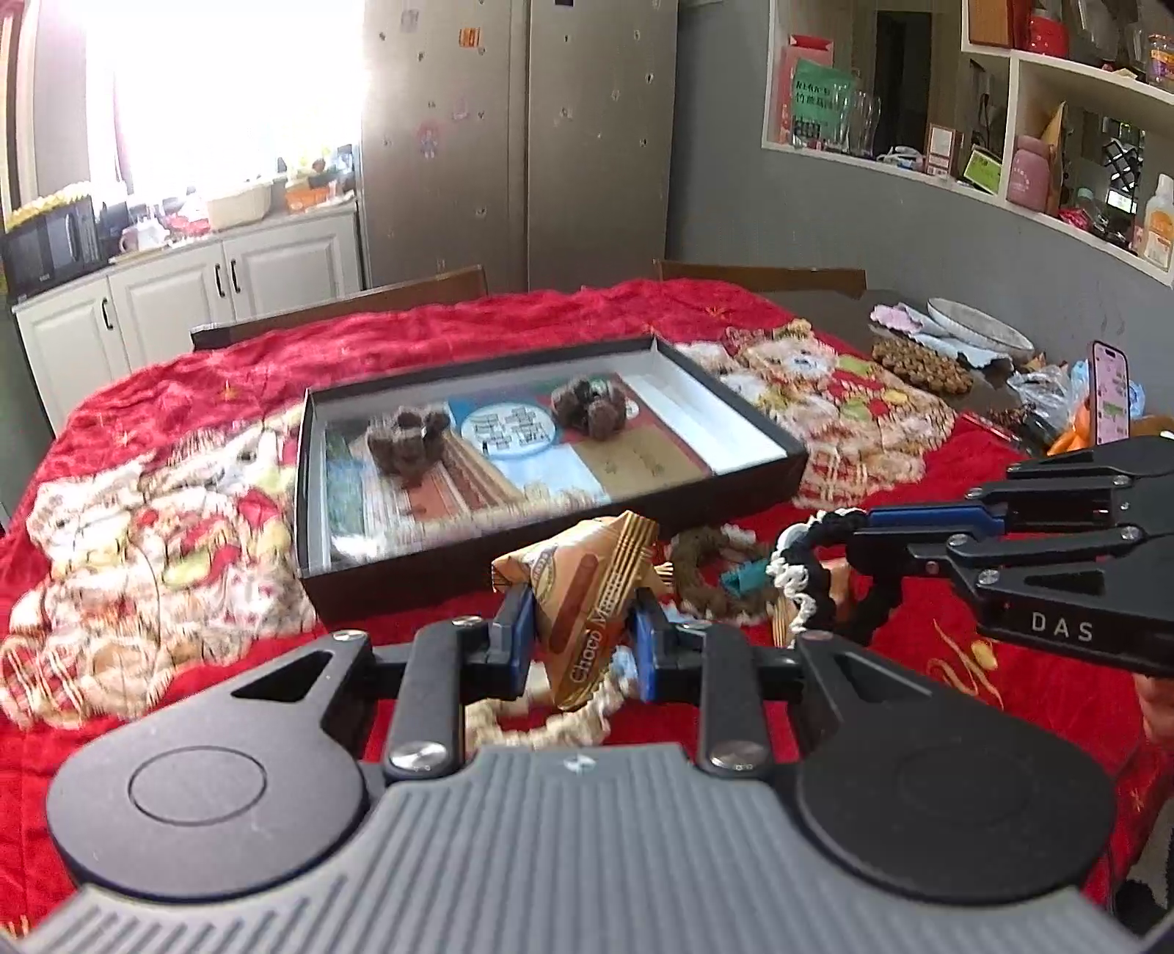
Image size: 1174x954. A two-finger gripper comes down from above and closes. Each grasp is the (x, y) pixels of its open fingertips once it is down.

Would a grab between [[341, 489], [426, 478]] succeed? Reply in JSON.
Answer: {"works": false, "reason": "slips"}

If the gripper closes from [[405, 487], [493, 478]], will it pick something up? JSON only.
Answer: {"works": false, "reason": "misses"}

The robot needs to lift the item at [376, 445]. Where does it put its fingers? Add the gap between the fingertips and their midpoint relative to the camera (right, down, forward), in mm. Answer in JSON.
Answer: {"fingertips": [[351, 458], [451, 474]], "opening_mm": 80, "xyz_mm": [-126, 0, 364]}

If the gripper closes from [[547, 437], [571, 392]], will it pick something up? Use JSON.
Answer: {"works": true}

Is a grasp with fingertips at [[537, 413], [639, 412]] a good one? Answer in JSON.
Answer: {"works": true}

